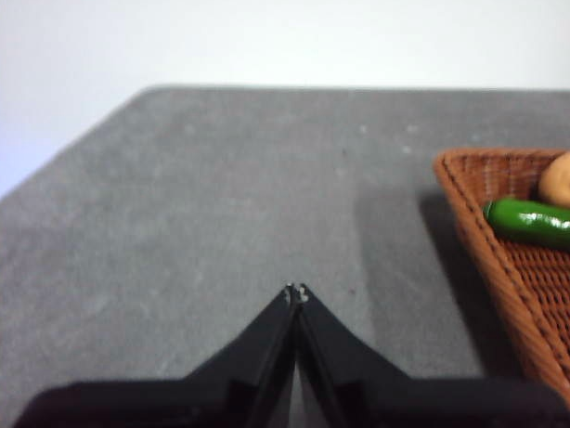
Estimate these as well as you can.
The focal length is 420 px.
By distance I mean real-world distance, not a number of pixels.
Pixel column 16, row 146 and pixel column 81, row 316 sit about 0.689 meters from each other.
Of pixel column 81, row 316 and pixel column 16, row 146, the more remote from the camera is pixel column 16, row 146.
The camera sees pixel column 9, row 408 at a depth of 0.236 meters.
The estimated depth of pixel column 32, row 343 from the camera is 0.276 meters.
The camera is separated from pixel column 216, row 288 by 0.315 meters.
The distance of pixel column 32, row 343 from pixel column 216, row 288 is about 0.121 meters.
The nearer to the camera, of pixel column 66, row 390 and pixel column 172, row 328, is pixel column 66, row 390.
